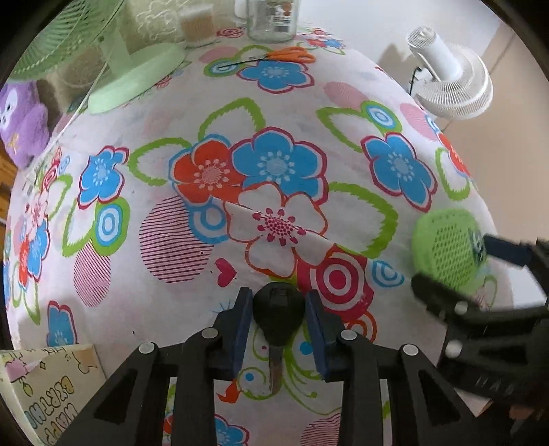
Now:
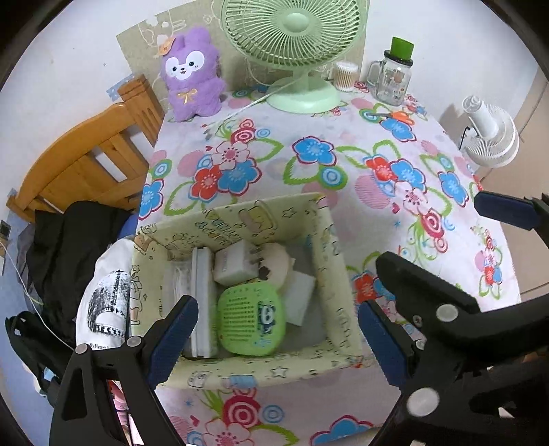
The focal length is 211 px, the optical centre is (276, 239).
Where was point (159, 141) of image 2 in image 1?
[11, 201]
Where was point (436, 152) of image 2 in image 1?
[360, 99]
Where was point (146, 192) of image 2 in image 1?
[4, 275]
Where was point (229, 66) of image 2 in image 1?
[58, 79]
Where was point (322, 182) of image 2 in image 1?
[96, 241]
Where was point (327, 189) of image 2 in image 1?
[100, 256]
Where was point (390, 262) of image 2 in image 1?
on the gripper
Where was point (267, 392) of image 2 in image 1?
out of view
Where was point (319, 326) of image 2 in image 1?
out of view
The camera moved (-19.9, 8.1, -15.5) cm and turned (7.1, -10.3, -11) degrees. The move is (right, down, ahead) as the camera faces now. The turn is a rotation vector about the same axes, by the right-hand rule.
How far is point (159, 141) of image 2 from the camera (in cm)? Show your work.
In image 1: (11, 201)
Lens distortion: too large to triangulate
Depth ≈ 39.2 cm
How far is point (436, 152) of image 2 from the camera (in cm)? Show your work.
In image 1: (360, 99)
Lens distortion: too large to triangulate
Depth ≈ 33.2 cm
